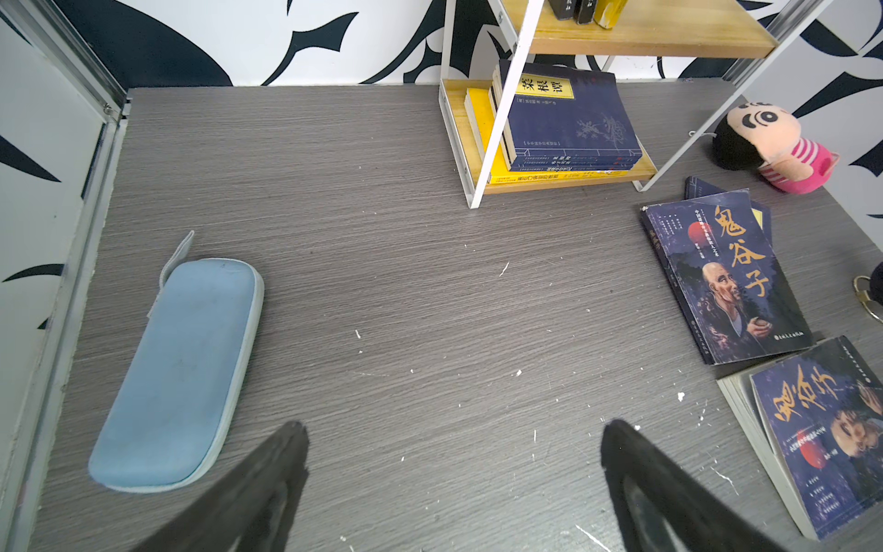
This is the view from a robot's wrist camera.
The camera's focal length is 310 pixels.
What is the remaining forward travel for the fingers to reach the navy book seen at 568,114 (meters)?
0.385 meters

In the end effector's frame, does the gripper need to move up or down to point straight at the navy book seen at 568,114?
up

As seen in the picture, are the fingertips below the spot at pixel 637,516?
no

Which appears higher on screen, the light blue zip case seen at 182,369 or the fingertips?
the light blue zip case seen at 182,369

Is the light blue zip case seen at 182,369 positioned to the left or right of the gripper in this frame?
left

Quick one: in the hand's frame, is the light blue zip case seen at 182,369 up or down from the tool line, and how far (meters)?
0.096 meters down

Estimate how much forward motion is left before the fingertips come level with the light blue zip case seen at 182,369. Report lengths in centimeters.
12.9 centimeters

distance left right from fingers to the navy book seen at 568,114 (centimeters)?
15.8 centimeters to the right

